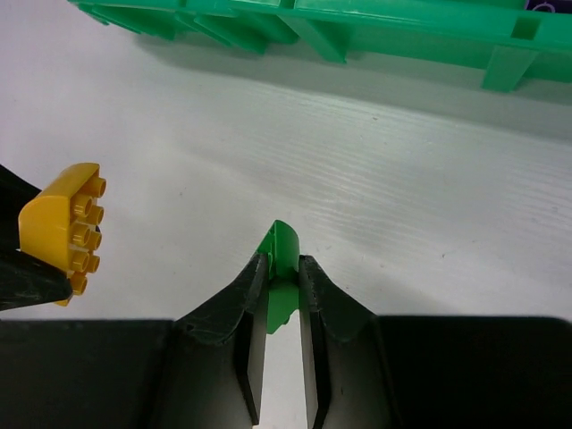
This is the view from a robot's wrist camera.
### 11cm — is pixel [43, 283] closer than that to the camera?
No

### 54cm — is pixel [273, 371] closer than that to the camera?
Yes

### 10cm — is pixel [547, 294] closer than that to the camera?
No

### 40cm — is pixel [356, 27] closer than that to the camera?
Yes

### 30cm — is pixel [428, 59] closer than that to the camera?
Yes

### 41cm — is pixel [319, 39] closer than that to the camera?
Yes

